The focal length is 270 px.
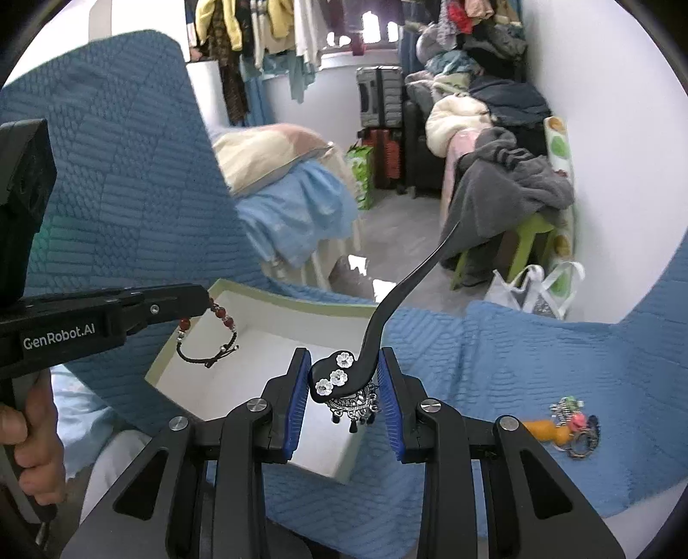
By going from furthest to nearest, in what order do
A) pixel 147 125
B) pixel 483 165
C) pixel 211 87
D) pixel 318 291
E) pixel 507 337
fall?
pixel 211 87 > pixel 483 165 > pixel 318 291 > pixel 507 337 > pixel 147 125

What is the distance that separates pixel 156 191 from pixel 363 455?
40.3cm

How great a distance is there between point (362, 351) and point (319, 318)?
196 millimetres

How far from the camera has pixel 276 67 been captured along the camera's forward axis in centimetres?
132.7

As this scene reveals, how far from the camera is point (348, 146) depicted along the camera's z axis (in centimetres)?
204.3

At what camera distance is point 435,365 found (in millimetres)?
329

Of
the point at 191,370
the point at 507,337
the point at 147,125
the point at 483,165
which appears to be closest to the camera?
the point at 147,125

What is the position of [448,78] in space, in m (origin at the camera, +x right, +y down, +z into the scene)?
(0.557, -1.079, 0.963)

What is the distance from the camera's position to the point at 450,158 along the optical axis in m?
0.981

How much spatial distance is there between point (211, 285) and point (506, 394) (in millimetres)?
446

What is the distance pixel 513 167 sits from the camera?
567mm

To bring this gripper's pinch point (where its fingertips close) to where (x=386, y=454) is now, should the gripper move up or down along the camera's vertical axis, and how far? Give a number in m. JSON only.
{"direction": "down", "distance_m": 0.154}

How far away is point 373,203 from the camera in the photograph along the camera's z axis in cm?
154.6

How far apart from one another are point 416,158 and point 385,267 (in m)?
0.731

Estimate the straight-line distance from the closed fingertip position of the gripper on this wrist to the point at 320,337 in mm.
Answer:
224

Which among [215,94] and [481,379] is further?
[215,94]

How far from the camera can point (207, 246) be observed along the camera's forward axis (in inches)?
13.63

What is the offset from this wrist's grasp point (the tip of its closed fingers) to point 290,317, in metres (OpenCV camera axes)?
(-0.066, 0.004, 0.206)

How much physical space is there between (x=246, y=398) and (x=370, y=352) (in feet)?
0.912

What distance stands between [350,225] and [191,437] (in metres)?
0.717

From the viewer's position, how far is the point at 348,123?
1.888 metres

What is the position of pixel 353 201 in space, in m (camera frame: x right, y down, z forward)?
(0.037, -0.255, 0.759)

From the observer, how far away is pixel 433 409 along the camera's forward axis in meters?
0.074

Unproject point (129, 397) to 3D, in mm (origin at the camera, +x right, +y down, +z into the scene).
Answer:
(-262, 137, 227)

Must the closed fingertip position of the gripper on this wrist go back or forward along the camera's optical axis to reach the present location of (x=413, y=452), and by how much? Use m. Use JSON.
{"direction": "back", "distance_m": 0.065}

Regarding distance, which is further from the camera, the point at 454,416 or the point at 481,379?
the point at 481,379

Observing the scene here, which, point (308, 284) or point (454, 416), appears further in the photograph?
point (308, 284)
